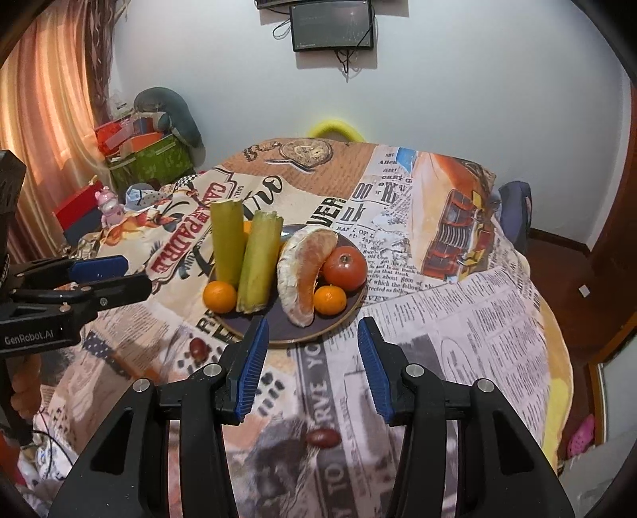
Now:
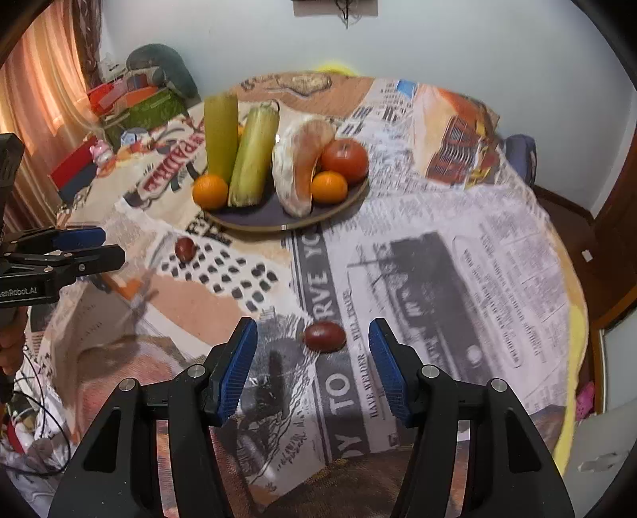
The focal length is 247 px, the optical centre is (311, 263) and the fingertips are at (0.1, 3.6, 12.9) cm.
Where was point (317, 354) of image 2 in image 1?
[318, 449]
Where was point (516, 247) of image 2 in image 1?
[502, 338]
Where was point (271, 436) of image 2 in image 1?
[282, 510]
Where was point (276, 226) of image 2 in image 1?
[282, 340]
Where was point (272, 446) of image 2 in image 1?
[282, 516]
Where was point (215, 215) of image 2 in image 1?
[225, 320]
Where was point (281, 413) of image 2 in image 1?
[289, 493]
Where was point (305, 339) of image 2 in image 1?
[308, 441]
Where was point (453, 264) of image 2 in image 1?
[440, 366]
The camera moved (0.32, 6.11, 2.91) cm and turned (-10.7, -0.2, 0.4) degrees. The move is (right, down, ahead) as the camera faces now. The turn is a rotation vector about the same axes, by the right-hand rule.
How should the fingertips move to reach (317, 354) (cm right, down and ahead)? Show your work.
Same point in image 1: (318, 449)
Lens distortion: too large to triangulate
Estimated depth ≈ 15.8 cm
Right of the camera ≈ 0.4 cm
Down from the camera ≈ 6.0 cm
Offset = (right, down, depth) - fingertips = (0.4, 6.0, 15.8) - (0.1, 3.6, 12.9) = (0.3, 2.4, 2.9) cm
Would the fingertips close on that exact spot? no
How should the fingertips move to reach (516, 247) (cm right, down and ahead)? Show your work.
Same point in image 1: (502, 338)
Lens distortion: too large to triangulate
Estimated depth ≈ 19.5 cm
Right of the camera ≈ 21.9 cm
Down from the camera ≈ -1.7 cm
Offset = (right, down, depth) - fingertips = (21.9, -1.7, 19.5) - (0.1, 3.6, 12.9) = (21.8, -5.3, 6.6) cm
Would the fingertips close on that exact spot? no
